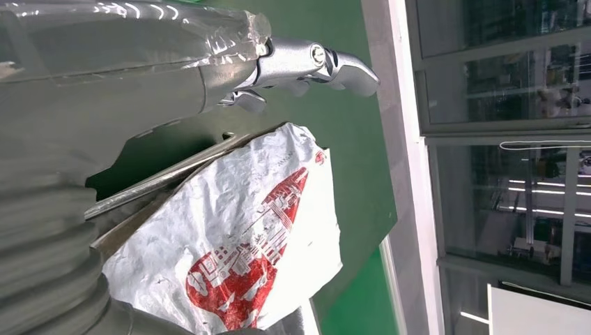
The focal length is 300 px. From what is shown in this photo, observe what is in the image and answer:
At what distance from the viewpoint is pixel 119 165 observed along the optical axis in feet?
1.014

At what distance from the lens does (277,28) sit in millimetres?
456
